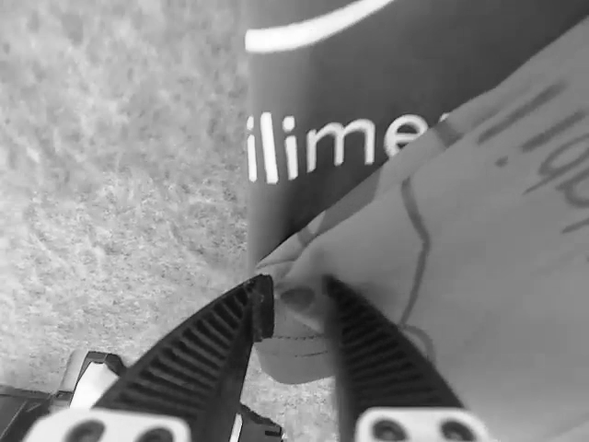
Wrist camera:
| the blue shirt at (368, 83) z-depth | 11.0 centimetres. |
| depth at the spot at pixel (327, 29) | 10.2 centimetres. |
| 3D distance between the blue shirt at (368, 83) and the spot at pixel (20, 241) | 18.1 centimetres. |
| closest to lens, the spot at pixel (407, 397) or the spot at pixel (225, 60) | The spot at pixel (407, 397). |
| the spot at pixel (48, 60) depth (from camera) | 14.4 centimetres. |
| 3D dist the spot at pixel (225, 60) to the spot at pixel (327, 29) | 4.7 centimetres. |
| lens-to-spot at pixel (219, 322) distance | 10.6 centimetres. |
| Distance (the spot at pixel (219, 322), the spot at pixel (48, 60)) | 11.2 centimetres. |
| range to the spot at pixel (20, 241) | 19.8 centimetres. |
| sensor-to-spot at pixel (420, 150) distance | 11.6 centimetres. |
